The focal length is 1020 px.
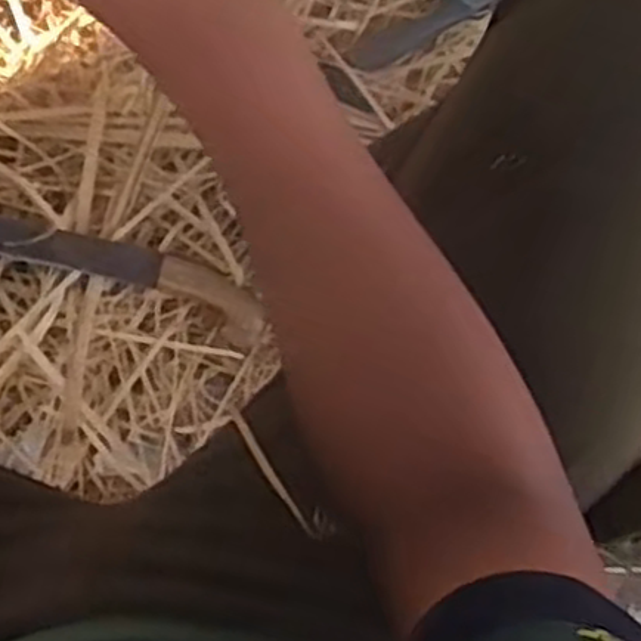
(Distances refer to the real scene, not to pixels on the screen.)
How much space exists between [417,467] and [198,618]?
3.97 inches

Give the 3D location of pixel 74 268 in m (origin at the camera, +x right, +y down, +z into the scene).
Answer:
(-0.197, -0.042, 0.825)

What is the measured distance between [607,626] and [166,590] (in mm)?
176

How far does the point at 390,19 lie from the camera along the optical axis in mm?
885

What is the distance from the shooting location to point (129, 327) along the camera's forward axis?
0.83m

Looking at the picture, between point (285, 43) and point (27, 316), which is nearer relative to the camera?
point (285, 43)

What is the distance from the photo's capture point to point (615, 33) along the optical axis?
1.326 ft

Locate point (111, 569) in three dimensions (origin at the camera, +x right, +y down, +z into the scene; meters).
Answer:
(-0.082, 0.098, 0.406)

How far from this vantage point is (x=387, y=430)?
0.38 metres

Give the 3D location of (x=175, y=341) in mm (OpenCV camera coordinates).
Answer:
(-118, 17, 831)

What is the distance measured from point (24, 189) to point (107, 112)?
9.2 cm

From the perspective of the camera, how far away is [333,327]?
39.8cm

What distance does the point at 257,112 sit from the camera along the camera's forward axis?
0.40 metres

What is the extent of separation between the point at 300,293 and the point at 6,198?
1.739ft

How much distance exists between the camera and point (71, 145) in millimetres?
859

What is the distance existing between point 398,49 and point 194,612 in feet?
1.99

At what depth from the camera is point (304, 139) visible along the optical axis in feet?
1.32

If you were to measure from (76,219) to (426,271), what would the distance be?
509mm

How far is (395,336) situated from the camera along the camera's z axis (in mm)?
387
